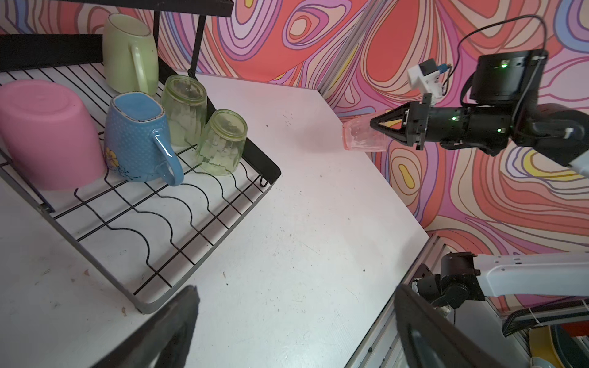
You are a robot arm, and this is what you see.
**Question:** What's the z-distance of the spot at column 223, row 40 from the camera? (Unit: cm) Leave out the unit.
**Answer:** 58.0

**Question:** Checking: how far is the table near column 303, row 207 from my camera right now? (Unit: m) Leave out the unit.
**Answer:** 0.491

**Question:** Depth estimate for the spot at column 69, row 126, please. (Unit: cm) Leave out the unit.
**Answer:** 22.1

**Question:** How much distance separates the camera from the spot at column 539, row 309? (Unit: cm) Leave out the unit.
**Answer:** 55.9

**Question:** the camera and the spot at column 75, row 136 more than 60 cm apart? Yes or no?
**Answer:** no

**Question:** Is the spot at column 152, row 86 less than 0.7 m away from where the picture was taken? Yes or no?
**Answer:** yes

